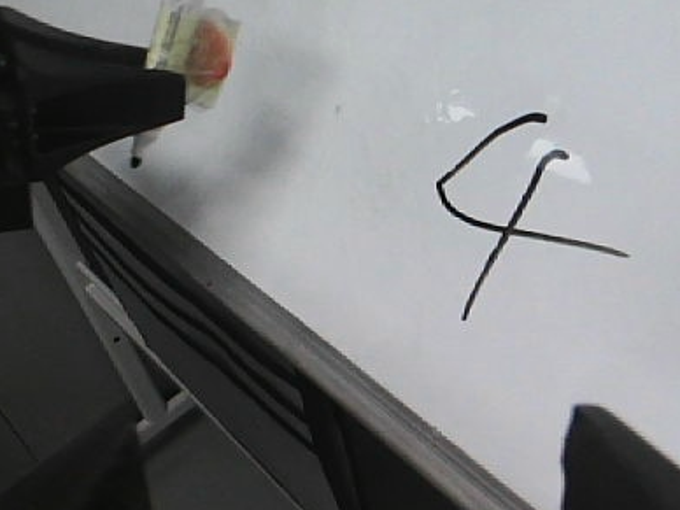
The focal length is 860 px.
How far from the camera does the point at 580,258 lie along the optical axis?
1.035 feet

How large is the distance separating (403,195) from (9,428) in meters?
1.069

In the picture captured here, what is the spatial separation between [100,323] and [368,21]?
0.939m

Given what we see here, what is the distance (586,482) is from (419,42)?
0.968 ft

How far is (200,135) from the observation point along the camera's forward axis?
19.03 inches

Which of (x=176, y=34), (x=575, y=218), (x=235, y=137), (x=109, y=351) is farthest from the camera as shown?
(x=109, y=351)

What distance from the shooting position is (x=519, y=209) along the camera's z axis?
1.097 ft

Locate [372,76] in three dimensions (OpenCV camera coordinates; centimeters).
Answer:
(1.5, -8.2, 39.2)

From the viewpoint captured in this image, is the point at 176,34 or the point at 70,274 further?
the point at 70,274

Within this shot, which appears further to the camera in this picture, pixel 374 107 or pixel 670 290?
pixel 374 107

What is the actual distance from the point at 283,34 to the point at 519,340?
0.672 ft

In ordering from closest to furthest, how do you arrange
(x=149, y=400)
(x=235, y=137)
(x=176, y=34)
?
(x=176, y=34), (x=235, y=137), (x=149, y=400)

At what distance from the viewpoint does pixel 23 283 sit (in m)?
1.168

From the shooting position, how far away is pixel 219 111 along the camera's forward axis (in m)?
0.471

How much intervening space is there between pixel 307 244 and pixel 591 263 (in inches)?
5.98

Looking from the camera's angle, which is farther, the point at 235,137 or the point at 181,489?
the point at 181,489

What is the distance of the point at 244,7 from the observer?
459 millimetres

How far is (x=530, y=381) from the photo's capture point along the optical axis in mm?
329

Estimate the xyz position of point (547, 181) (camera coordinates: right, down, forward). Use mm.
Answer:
(79, -28, 326)

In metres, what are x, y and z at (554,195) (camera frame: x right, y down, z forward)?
(0.081, -0.023, 0.324)

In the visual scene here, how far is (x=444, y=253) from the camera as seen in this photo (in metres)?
0.360

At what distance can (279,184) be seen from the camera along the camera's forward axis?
43.5cm

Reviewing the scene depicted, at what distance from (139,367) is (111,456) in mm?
1266
